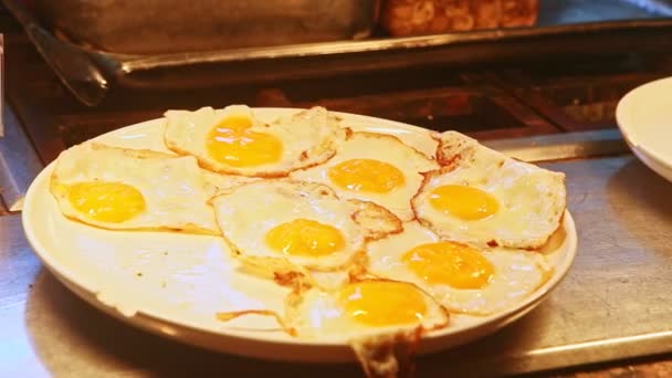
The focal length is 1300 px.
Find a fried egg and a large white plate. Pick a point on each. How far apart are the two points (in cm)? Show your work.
Fried egg: at (298, 223), depth ≈ 73.8 cm
Large white plate: at (209, 272), depth ≈ 70.4 cm
Difference in the image plane ≈ 5.4 cm
Depth difference = 73.8 − 70.4 = 3.4 cm
Distance = √(difference in the image plane² + depth difference²) = √(5.4² + 3.4²) = 6.4 cm
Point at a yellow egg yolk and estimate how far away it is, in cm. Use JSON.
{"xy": [450, 264], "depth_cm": 70.9}
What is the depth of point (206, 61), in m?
0.98
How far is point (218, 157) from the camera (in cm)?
82.2
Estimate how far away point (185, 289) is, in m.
0.69
